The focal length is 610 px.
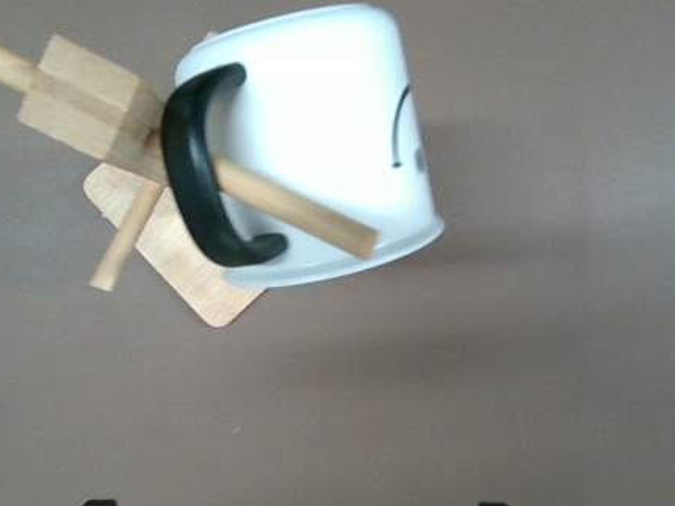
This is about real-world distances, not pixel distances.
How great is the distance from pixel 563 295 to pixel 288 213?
0.404 meters

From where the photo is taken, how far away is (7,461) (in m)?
0.493

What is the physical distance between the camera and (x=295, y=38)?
0.194 metres

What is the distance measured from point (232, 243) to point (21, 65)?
0.082 metres

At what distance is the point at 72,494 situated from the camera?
1.631 ft

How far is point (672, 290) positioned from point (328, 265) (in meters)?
0.447

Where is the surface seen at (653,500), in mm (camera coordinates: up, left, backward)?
(-226, -290, -534)

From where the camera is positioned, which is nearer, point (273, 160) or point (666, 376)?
point (273, 160)

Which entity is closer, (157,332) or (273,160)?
(273,160)

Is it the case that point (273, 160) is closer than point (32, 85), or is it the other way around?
point (32, 85)

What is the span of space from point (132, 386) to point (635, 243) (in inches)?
17.58

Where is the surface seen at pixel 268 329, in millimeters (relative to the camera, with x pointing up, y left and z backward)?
(-65, 58, -506)

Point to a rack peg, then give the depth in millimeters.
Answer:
[287,206], 181 millimeters

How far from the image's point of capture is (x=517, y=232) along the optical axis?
1.702 ft

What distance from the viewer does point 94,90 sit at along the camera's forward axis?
0.549 ft

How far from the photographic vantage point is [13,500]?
493mm

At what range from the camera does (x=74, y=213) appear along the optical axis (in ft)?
1.618

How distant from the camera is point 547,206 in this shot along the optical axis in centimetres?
52.0
